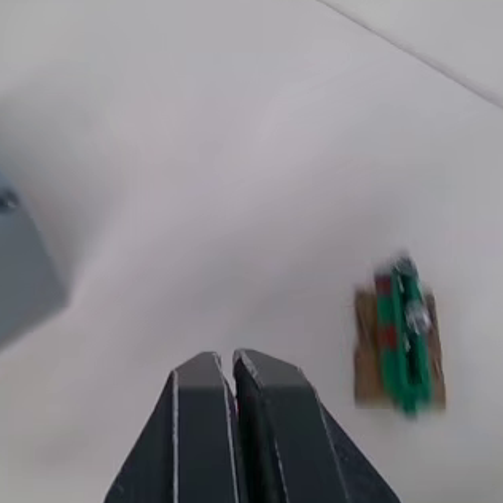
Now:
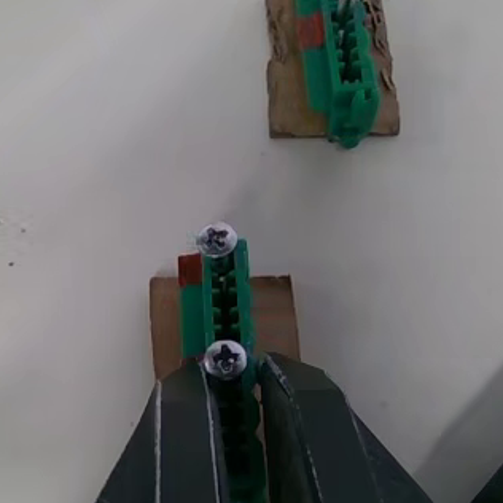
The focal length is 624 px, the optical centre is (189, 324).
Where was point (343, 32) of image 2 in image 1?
[409, 346]
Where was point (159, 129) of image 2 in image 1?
hidden
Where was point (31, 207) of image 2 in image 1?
hidden
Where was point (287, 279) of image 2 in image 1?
out of view
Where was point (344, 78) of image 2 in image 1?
[409, 373]
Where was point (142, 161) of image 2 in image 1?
hidden
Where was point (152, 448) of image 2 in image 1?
on the gripper
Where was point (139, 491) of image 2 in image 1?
on the gripper
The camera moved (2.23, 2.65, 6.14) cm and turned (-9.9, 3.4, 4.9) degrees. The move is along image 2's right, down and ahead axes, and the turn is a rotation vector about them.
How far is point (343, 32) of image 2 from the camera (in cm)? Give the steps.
Match in image 1: (409, 346)
Lens distortion: small
Corrected for the turn = (409, 346) rotated by (9.9, -3.4, -4.9) degrees = (367, 221)
Shift in y = 221 − 32 = 189 px
Pixels from centre = 221 − 324 = -103 px
Depth = (focal length × move down − pixels from centre × move ahead) ÷ shift = (624 × 2.65 − (-103) × 6.14) ÷ 189 = (1653.6 − (-632.42)) ÷ 189 = 2286.02 ÷ 189 = 12.1 cm
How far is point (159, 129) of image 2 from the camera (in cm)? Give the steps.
Match in image 1: hidden, so can't triangulate
Estimated depth ≈ 13.1 cm
